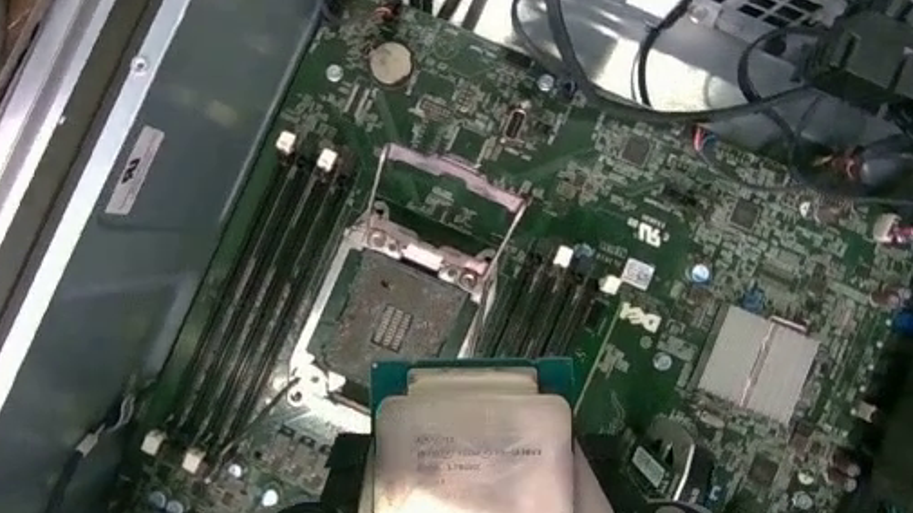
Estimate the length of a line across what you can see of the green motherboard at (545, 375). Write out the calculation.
Real size ≈ 30.8 cm
Opposite edges: (224, 237), (840, 502)
Size in pixels = √((840 - 224)² + (502 - 237)²) = 671 px
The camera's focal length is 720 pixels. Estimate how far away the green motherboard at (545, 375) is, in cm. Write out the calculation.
Distance = focal length · real size / size in pixels = 720 · 30.8 / 671 = 33.0 cm
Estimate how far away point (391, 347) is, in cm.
33.0
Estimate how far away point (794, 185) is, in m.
0.334
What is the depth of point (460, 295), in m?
0.329
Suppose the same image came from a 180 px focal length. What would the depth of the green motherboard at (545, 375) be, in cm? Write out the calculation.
Distance = focal length · real size / size in pixels = 180 · 30.8 / 671 = 8.3 cm
